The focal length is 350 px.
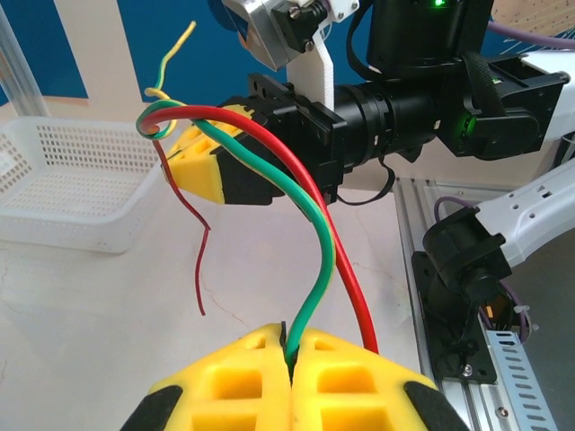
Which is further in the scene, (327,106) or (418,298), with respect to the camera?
(418,298)

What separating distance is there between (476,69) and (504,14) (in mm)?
387

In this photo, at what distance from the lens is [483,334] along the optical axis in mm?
445

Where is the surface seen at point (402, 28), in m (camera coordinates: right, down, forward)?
(0.070, -0.114, 0.213)

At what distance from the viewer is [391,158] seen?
2.271 ft

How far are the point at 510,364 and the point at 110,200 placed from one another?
657mm

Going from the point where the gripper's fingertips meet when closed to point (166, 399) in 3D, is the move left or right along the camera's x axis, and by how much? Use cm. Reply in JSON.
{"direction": "left", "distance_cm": 2.2}

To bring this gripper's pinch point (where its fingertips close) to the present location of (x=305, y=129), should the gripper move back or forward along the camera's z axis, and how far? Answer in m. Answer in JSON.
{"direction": "forward", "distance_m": 0.121}

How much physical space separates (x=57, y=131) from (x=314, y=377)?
2.521 feet

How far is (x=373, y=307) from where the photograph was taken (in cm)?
47.9

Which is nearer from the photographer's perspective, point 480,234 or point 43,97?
point 480,234

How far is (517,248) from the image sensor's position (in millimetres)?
357

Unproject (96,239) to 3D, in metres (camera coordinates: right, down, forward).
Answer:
(-0.274, 0.035, 0.502)

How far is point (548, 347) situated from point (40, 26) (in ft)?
3.02

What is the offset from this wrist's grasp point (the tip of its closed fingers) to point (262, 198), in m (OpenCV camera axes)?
(-0.018, -0.045, 0.135)

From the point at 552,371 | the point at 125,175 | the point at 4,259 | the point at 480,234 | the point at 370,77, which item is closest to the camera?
the point at 370,77

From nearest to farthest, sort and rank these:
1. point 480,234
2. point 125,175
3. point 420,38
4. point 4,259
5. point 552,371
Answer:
point 420,38
point 480,234
point 552,371
point 4,259
point 125,175

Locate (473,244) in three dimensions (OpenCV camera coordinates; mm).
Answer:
(197, 32, 373)

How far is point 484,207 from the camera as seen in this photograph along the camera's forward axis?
1.267 ft

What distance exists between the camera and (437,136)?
10.52 inches

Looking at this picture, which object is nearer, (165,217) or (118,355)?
(118,355)

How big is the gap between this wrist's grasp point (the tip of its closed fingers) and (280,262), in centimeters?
44.7

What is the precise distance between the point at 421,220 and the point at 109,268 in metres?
0.51

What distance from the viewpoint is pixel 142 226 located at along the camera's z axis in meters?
0.58

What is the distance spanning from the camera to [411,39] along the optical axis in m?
0.21

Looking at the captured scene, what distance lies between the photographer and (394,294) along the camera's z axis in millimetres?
497

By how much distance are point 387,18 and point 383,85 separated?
0.04 metres
